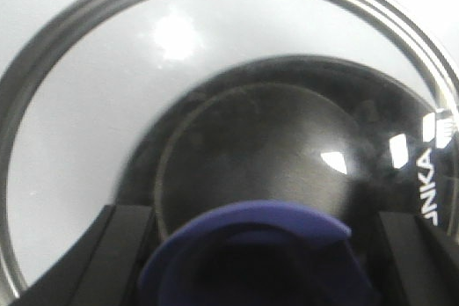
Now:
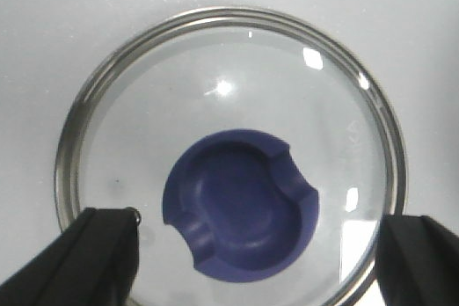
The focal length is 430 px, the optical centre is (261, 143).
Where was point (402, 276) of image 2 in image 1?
on the gripper
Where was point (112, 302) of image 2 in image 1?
on the gripper
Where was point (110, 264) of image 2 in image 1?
on the gripper
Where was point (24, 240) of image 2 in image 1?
out of view
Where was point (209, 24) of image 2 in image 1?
out of view
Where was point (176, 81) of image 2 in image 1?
out of view
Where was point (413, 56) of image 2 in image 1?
[35, 156]
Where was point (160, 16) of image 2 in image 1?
out of view
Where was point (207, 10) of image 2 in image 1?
out of view
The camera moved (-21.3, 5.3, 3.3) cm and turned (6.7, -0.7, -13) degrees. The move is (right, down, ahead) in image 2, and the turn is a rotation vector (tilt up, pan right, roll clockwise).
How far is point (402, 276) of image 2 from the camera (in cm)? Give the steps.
Match in image 1: it moves with the camera, so can't triangulate
Estimated depth ≈ 9.1 cm
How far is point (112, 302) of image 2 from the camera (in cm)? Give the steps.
Match in image 1: it moves with the camera, so can't triangulate
Estimated depth ≈ 8.8 cm
